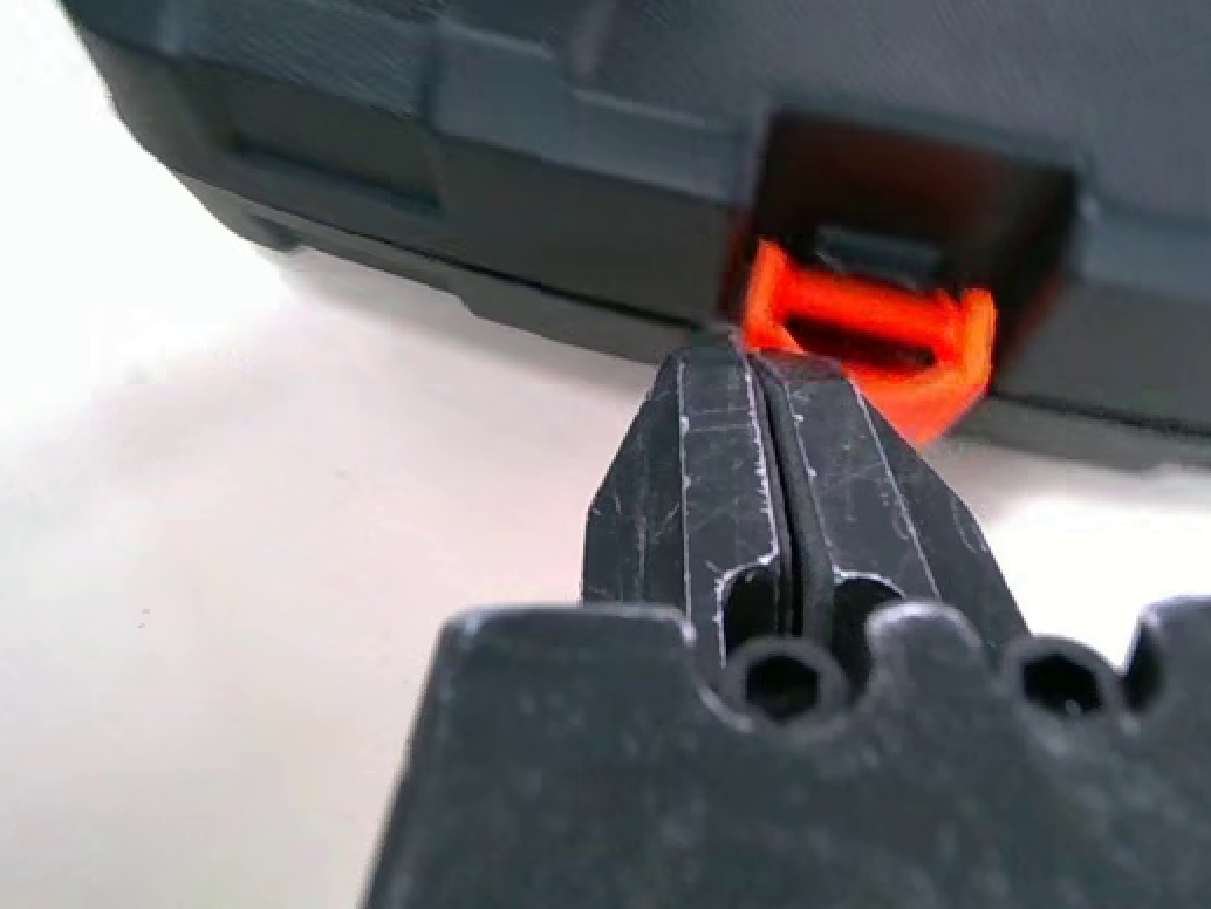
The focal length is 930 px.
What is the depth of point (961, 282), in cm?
11.3
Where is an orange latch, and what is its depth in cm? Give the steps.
Position in the image: (872, 324)
Edge pixels: (743, 321), (990, 376)
Size in the image = sqrt((990 - 743)^2 + (376 - 321)^2) = 253 px
True size ≈ 3.0 cm
Depth = focal length * true size / size in the image = 930 * 3.0 / 253 = 11.0 cm
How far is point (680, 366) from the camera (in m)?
0.090
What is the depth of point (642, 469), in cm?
7.2
